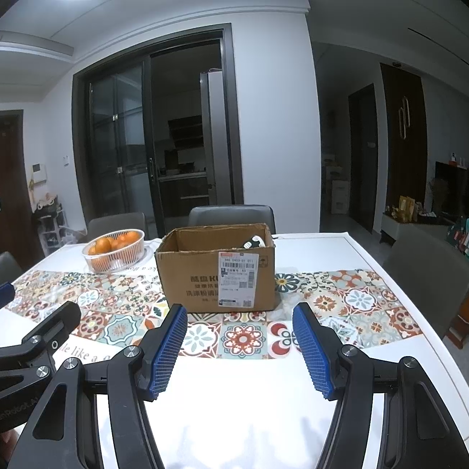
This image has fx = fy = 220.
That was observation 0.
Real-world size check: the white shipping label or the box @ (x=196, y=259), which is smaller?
the white shipping label
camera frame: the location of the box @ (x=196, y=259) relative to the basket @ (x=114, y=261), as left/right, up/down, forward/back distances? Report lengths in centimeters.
right by 32.9 cm; up by 2.2 cm; back by 24.0 cm
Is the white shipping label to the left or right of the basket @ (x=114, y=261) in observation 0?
right
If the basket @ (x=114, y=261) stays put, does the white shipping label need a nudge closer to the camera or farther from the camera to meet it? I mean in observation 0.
farther
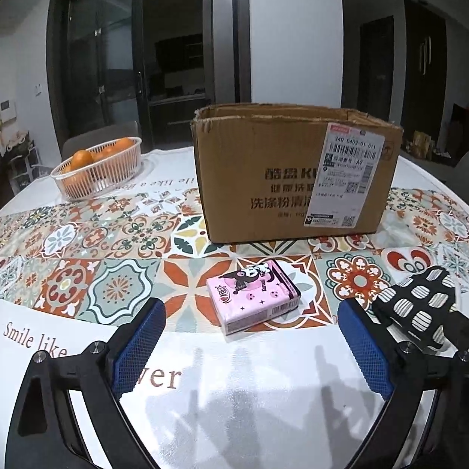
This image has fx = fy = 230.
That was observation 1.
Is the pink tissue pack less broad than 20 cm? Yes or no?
yes
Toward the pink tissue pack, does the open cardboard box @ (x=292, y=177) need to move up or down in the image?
down
